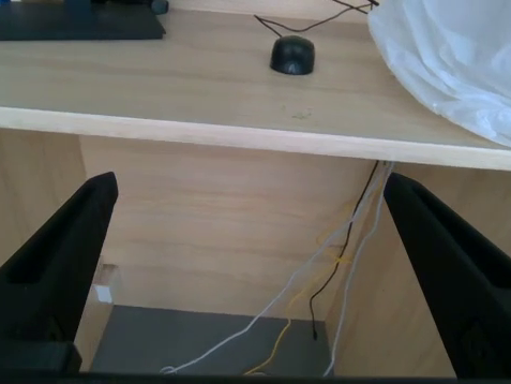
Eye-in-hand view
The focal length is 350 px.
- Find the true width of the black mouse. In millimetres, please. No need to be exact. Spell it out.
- Forty-eight millimetres
